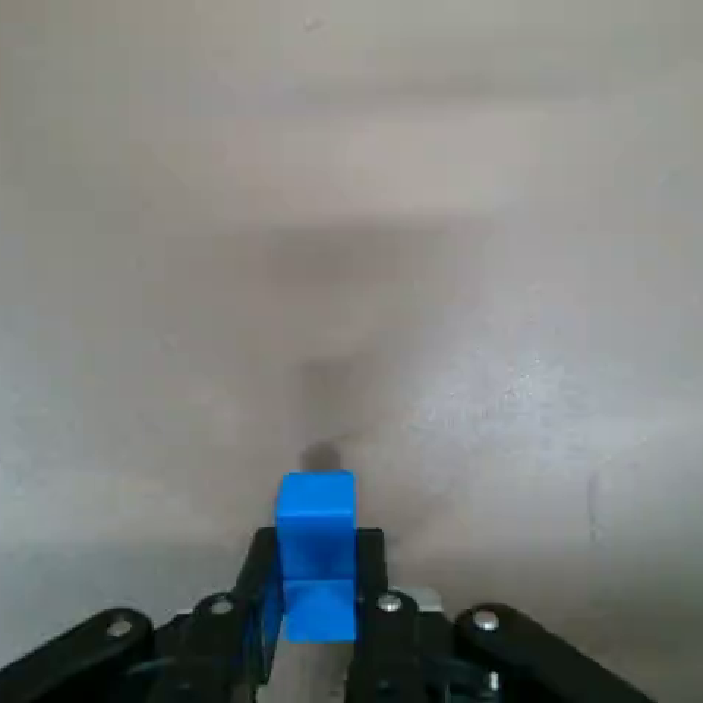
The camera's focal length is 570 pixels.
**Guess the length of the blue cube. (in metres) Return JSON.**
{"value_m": 0.042}

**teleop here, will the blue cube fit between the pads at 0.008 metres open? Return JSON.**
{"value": false}

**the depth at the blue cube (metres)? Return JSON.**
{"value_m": 0.133}

